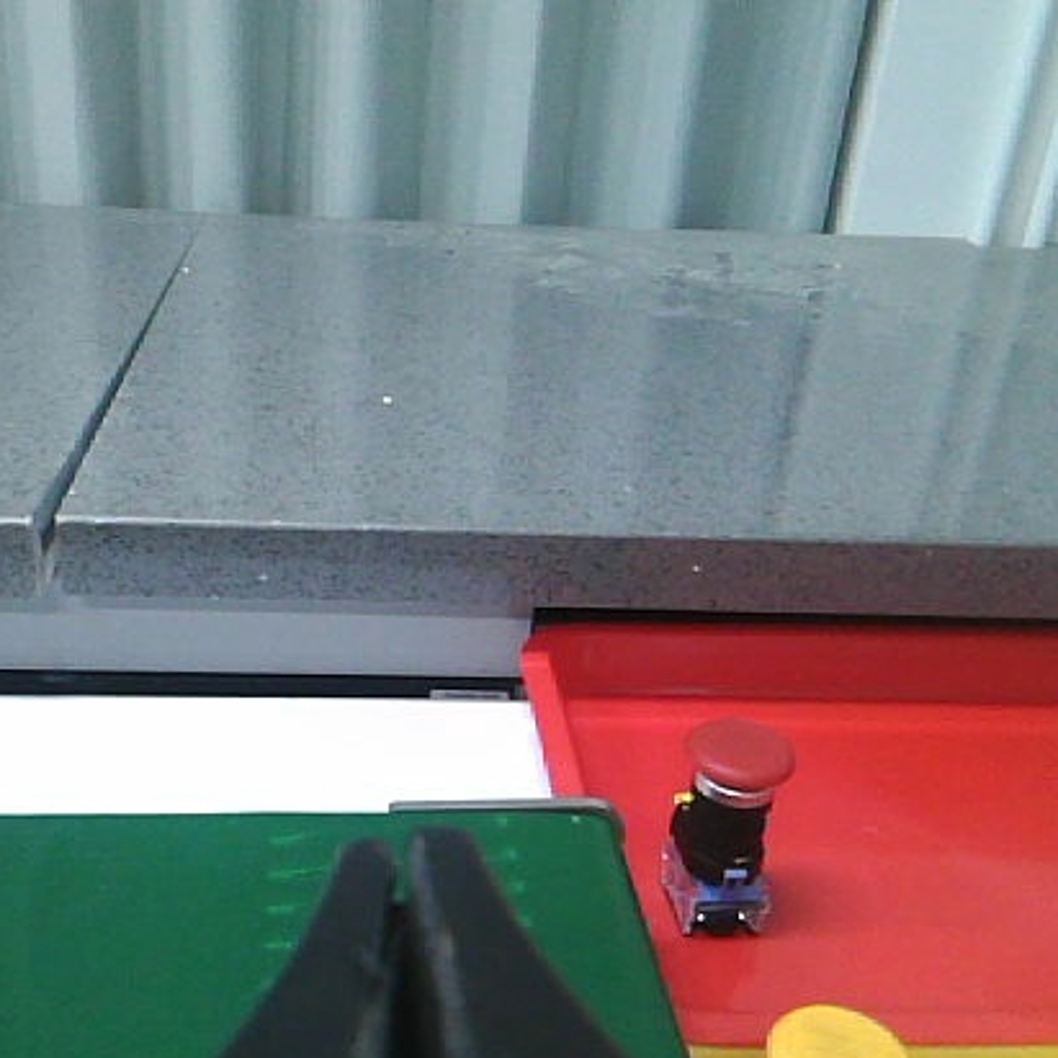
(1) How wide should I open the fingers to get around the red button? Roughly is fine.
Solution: 36 millimetres.
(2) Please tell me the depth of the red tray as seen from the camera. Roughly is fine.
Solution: 517 millimetres.
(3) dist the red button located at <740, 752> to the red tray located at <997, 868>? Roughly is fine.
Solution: 146 millimetres.
